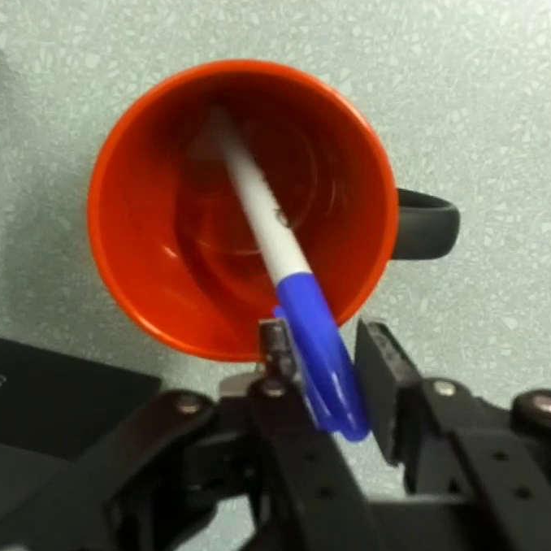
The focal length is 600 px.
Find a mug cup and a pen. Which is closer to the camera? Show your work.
Mug cup: at (145, 229), depth ≈ 20.9 cm
Pen: at (270, 229), depth ≈ 18.6 cm
Comparison: 18.6 < 20.9
Closer: pen
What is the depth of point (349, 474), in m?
0.093
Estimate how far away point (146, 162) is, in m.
0.199
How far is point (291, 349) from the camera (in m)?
0.147
